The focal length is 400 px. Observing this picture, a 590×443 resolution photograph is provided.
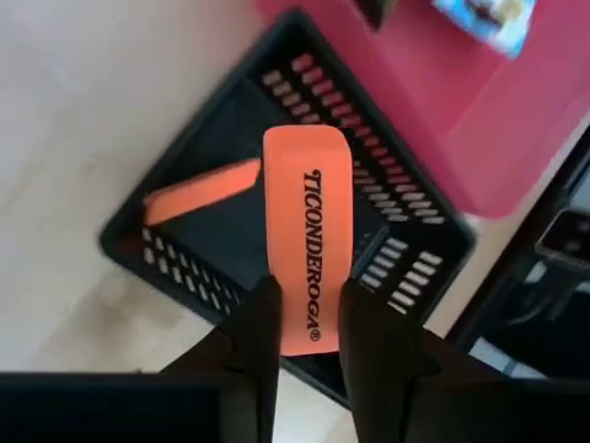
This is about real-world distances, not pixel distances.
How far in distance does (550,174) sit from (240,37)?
0.910ft

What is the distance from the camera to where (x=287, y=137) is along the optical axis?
0.095 meters

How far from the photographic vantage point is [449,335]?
0.314 meters

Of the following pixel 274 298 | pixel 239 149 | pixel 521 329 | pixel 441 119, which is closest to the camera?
pixel 274 298

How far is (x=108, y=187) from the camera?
0.175 m

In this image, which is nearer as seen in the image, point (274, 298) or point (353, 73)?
point (274, 298)

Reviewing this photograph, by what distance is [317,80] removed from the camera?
0.169 metres

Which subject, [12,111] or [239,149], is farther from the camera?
[239,149]

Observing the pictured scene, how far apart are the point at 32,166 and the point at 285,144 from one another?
0.416 ft

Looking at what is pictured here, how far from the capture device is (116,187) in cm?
17.7

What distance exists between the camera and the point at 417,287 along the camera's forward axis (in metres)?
0.220

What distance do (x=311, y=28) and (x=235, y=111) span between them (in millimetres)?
62

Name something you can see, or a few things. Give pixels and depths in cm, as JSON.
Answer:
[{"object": "short orange stick", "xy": [305, 234], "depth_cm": 9.6}]

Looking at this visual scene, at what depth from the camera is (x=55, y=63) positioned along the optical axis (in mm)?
156

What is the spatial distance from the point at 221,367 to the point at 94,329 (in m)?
0.154

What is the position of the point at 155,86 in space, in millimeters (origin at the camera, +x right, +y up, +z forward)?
(-64, 61, 177)

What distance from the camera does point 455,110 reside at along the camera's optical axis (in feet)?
0.884

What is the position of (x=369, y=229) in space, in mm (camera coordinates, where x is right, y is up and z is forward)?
(44, -5, 245)
